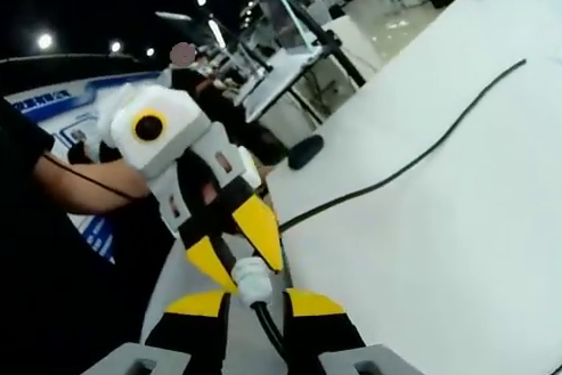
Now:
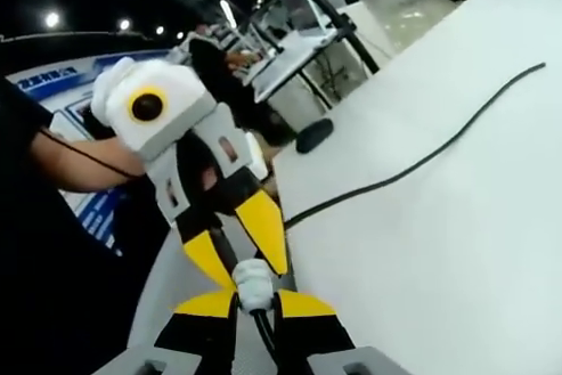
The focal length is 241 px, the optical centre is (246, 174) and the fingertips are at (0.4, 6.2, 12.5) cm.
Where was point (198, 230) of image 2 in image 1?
[199, 237]
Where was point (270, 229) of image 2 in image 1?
[266, 230]
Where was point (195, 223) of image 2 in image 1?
[196, 232]
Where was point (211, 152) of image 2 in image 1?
[208, 166]
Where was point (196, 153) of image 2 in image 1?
[195, 170]
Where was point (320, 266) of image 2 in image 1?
[315, 264]
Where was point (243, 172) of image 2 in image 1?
[237, 181]
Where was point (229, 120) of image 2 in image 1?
[224, 136]
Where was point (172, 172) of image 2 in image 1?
[174, 188]
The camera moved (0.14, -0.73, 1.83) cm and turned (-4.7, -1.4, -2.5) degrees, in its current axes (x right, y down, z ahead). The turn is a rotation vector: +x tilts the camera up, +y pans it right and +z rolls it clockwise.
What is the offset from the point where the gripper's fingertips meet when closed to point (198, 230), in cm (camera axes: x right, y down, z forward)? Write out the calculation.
In image 1: (199, 237)
Lens distortion: small
Without the rotation = (199, 237) rotated by (4.7, 1.4, 2.5) degrees = (204, 214)
Disparity in y = 214 - 230 = -16 px
Pixels from centre = 214 - 174 = 40 px
Depth = (focal length · move down - pixels from centre · move ahead) / disparity = (241 · (-0.73) - 40 · 1.83) / (-16) = (-175.93 - 73.2) / (-16) = -249.13 / (-16) = 15.6 cm
Right of the camera = (x - centre x) · depth / focal length = (198 - 246) · 15.6 / 241 = -3.1 cm
Down from the camera = (y - centre y) · depth / focal length = (230 - 174) · 15.6 / 241 = 3.6 cm
Offset = (right, down, depth) - fingertips = (-3.1, 3.6, 15.6) - (0.4, 6.2, 12.5) = (-3.5, -2.6, 3.1) cm
Between the fingers? no
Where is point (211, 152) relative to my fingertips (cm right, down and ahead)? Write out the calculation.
In image 1: (208, 166)
Lens distortion: small
Without the rotation = (208, 166) rotated by (4.7, 1.4, 2.5) degrees = (215, 145)
Disparity in y = 145 - 152 = -7 px, too small to triangulate
Estimated depth ≈ 17.3 cm
Right of the camera = (x - centre x) · depth / focal length = (211 - 246) · 17.3 / 241 = -2.5 cm
Down from the camera = (y - centre y) · depth / focal length = (152 - 174) · 17.3 / 241 = -1.6 cm
Offset = (right, down, depth) - fingertips = (-2.5, -1.6, 17.3) - (0.4, 6.2, 12.5) = (-2.9, -7.8, 4.8) cm
Between the fingers? no
